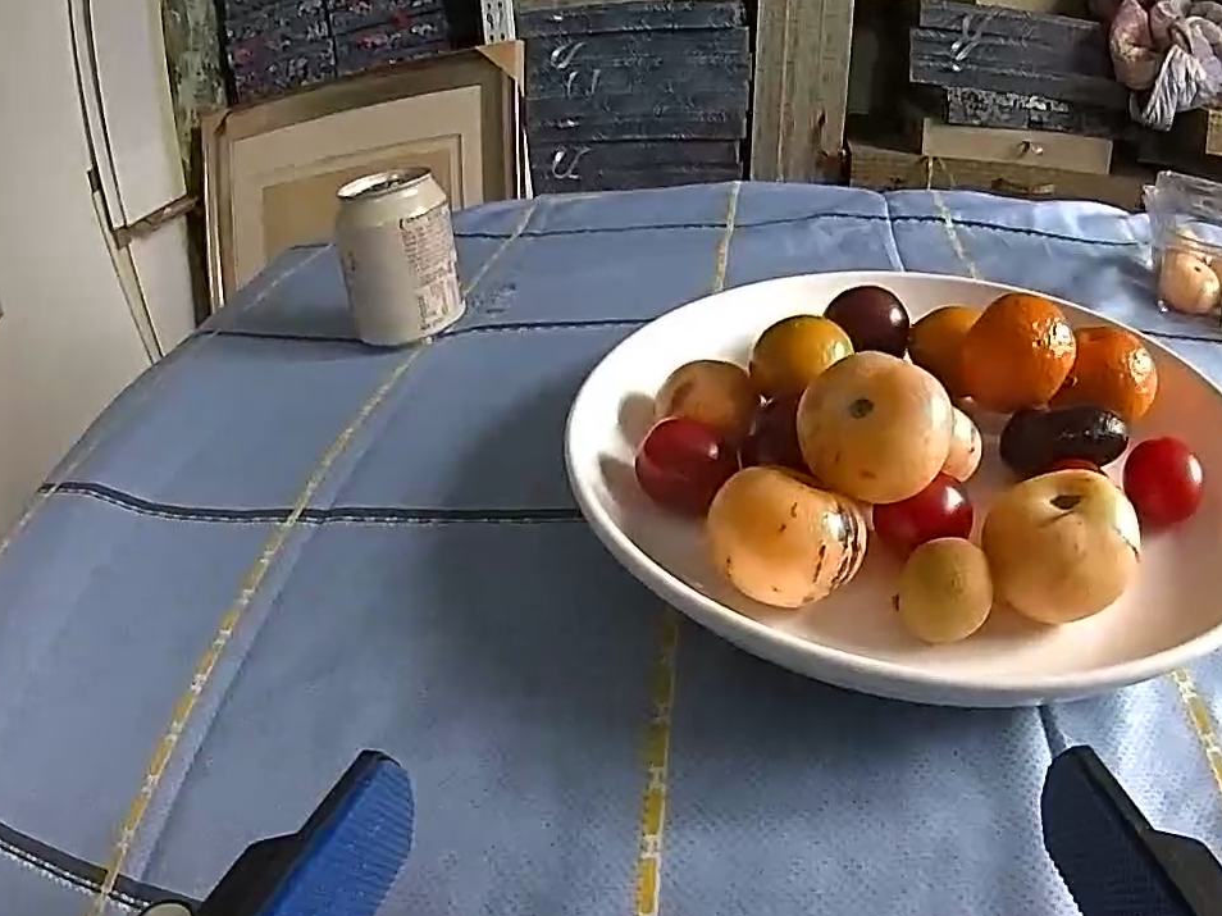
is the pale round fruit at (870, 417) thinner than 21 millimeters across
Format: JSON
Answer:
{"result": false}
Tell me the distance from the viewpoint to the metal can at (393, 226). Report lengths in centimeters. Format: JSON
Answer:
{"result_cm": 35.4}
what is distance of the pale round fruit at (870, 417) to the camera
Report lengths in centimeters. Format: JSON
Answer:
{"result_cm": 21.0}
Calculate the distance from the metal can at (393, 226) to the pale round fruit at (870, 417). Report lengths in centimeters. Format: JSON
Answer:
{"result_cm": 28.2}
